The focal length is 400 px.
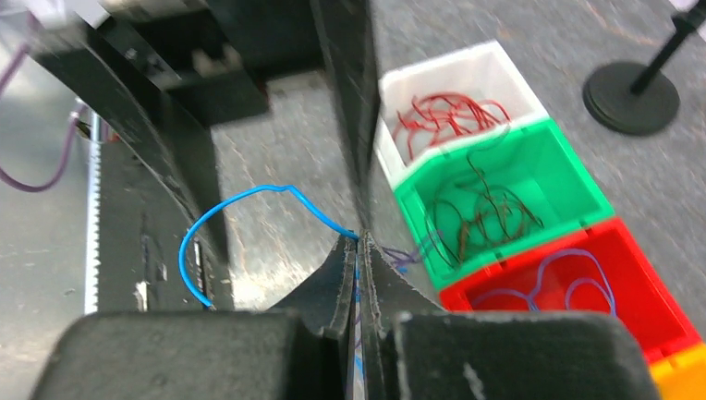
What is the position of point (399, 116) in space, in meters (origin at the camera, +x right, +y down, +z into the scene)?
(0.061, -0.107, 0.512)

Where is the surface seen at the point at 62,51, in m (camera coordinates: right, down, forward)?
(-0.100, -0.051, 0.138)

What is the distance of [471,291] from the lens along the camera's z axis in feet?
1.258

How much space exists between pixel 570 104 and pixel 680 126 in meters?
0.137

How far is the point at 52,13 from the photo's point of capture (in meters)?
0.381

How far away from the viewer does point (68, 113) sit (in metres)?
0.558

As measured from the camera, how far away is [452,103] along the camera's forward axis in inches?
20.39

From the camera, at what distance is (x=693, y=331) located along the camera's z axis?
1.076 ft

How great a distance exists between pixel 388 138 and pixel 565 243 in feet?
0.707

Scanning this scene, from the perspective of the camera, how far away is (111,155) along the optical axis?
0.520 m

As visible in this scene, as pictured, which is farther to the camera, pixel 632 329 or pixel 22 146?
pixel 22 146

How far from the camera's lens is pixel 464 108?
0.518m

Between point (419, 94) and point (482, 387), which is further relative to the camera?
point (419, 94)

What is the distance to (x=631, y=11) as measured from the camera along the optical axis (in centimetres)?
58.2

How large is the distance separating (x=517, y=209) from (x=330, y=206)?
21.9 cm

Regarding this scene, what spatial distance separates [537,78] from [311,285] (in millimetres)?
553

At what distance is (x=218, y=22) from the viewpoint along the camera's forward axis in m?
0.157

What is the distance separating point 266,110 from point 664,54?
0.473m

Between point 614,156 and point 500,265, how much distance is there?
10.07 inches

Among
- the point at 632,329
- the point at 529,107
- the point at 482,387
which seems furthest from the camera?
the point at 529,107

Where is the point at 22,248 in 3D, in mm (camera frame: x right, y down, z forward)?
(-390, 58, 477)

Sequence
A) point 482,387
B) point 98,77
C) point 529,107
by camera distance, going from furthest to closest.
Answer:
point 529,107
point 98,77
point 482,387

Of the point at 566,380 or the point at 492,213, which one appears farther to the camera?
the point at 492,213
